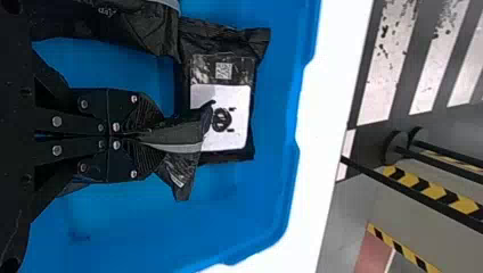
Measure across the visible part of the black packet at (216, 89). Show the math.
True size ~ 12.9 cm
Edge pixels: (206, 162), (225, 26)
Size in pixels = sqrt((225 - 206)**2 + (162 - 26)**2) = 137 px
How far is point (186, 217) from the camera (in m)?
0.278
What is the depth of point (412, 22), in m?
1.693
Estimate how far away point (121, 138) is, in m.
0.144
